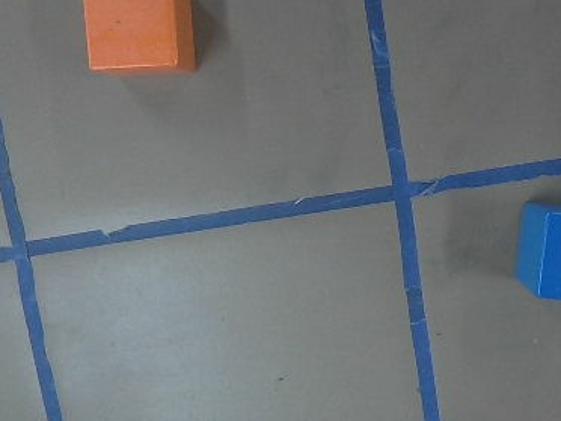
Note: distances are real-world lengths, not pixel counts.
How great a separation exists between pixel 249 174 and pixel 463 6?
0.165m

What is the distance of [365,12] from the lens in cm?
42.2

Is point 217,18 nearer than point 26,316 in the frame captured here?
Yes

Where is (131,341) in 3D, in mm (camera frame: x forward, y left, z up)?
(460, 97, -86)

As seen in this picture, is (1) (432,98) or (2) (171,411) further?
(2) (171,411)

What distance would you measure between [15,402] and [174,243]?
153 millimetres

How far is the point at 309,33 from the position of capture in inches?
16.77

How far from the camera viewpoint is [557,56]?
0.415 metres

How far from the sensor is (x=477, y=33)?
0.417m

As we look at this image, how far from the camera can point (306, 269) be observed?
44.4 cm

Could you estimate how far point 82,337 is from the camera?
462mm

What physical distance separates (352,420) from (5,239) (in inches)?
9.97

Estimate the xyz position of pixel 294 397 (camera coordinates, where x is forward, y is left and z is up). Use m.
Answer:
(0.454, -0.009, -0.123)

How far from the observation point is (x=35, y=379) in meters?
0.468

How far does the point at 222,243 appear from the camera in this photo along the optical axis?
44.7 centimetres

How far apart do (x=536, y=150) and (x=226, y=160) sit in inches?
7.54

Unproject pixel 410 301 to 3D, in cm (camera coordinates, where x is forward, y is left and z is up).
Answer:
(44.0, -8.3, -5.8)

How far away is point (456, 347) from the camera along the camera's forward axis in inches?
17.37

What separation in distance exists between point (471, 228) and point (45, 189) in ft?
0.885

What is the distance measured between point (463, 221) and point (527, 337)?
8.6 cm

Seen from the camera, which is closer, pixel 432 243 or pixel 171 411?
pixel 432 243
